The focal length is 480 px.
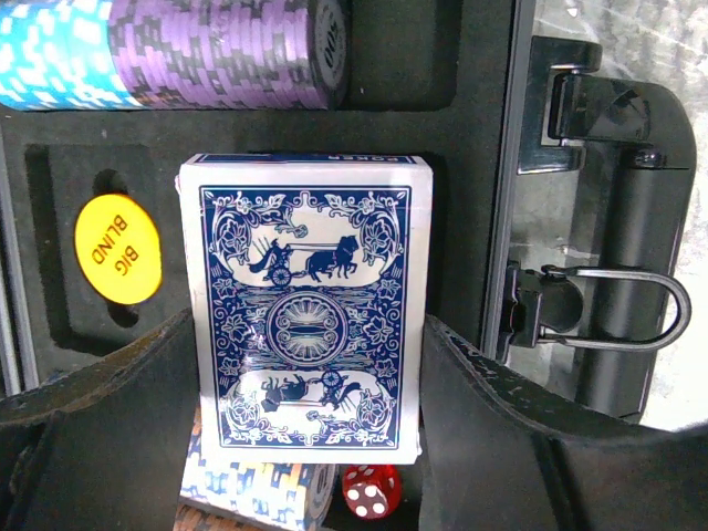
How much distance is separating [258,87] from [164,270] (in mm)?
82

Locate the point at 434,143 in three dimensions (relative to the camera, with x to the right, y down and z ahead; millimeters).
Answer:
(23, -36, 140)

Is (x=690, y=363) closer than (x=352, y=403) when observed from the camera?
No

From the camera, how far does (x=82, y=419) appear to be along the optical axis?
2.75 inches

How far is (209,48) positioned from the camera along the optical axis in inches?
5.39

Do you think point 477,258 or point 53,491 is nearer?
point 53,491

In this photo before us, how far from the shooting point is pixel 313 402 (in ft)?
0.45

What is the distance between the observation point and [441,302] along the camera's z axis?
0.497 feet

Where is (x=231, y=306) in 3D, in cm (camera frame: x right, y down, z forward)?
(-3.4, 1.1, 13.0)

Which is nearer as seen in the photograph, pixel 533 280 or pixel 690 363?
pixel 533 280

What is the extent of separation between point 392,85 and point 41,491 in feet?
0.48

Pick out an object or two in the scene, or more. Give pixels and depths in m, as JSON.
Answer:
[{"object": "red die", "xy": [371, 490], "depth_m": 0.182}, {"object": "case handle", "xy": [630, 221], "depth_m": 0.158}, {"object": "blue card deck", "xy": [306, 299], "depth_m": 0.130}]

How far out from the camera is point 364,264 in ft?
0.42

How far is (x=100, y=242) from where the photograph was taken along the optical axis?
0.674 ft

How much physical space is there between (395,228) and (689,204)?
0.11 metres

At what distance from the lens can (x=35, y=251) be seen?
204 millimetres

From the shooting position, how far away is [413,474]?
0.18 metres

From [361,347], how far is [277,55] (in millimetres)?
85
